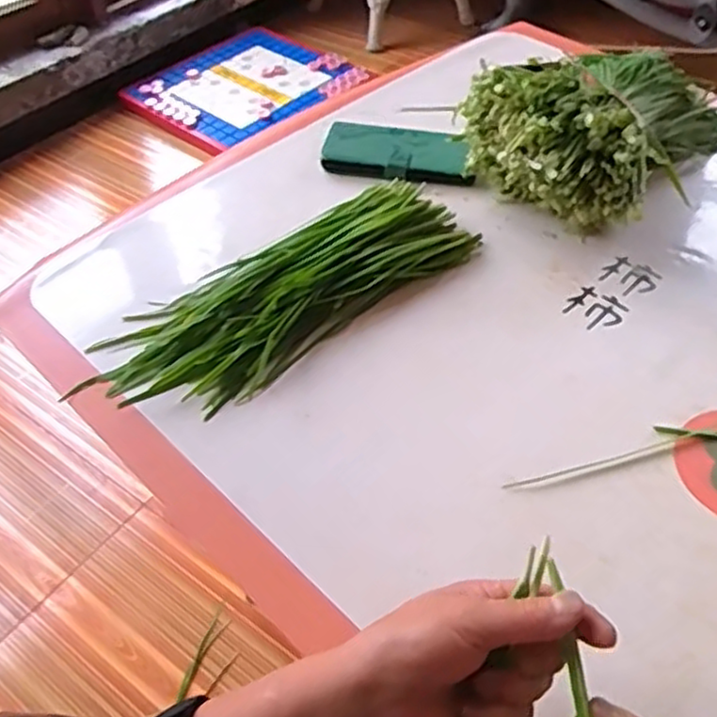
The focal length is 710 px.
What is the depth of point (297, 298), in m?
0.59
